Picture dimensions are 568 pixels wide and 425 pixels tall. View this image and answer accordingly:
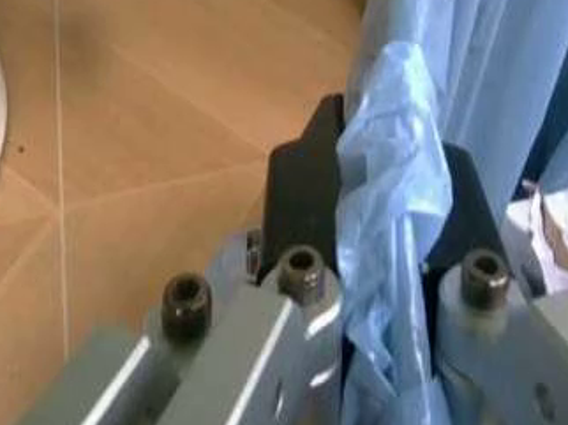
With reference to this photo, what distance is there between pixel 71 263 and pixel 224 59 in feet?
0.734

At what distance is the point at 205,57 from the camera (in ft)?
1.995

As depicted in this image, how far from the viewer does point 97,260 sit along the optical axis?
0.502m

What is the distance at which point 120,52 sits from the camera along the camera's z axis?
60.1 cm

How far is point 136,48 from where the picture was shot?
60.6 centimetres

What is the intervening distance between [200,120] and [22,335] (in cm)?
21.3

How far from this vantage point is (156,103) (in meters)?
0.578

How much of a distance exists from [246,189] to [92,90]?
177 millimetres

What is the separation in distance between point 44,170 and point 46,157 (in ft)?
0.034

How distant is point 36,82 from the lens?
22.66 inches

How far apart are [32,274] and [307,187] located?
17.34 inches

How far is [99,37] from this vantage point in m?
0.609

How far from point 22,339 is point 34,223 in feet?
0.263

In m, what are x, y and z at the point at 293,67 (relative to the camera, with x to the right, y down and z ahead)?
(0.011, -0.118, 0.612)

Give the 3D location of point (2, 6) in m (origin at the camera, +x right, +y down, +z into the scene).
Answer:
(-0.302, -0.167, 0.615)

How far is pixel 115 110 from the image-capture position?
57.0cm

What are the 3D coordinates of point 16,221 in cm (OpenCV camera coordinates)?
(-23.0, 0.4, 51.0)

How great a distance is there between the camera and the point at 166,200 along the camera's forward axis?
0.532 m
